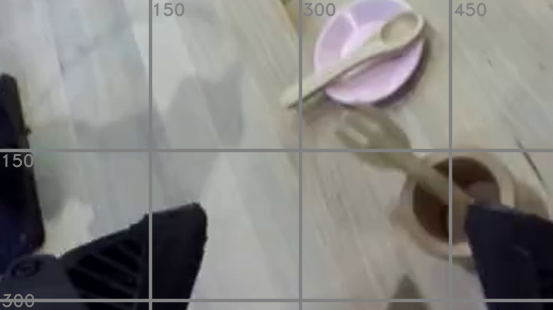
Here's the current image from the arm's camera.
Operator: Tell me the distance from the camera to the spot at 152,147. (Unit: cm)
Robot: Estimated at 47.6 cm.
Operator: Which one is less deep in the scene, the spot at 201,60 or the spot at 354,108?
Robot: The nearer one is the spot at 354,108.
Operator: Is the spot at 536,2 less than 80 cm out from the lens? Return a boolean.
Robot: true
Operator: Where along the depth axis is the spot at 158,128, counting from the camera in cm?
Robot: The camera is 47.8 cm from the spot at 158,128.
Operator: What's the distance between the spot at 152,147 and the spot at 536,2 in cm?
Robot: Approximately 30.8 cm.
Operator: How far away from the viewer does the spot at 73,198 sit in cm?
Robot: Approximately 51.2 cm.
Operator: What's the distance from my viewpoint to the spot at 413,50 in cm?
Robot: 35.6 cm from the camera.
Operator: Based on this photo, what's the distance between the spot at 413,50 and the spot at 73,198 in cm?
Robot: roughly 32.3 cm
